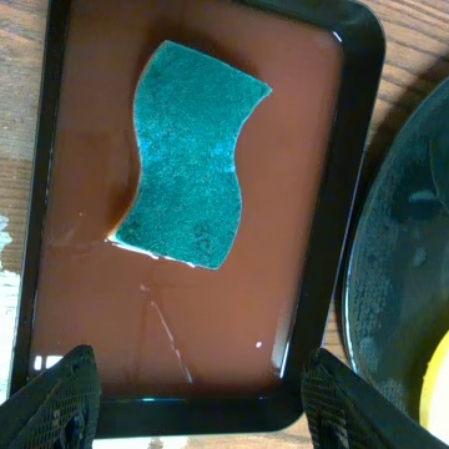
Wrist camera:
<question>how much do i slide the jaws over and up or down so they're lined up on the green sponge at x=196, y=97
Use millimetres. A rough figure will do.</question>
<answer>2 mm left / 37 mm up</answer>
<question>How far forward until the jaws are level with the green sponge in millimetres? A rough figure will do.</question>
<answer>approx. 162 mm</answer>
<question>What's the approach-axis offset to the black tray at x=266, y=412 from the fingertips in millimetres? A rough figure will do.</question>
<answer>approx. 126 mm</answer>
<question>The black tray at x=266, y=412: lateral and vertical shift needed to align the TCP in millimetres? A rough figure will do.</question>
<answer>46 mm right / 170 mm down</answer>
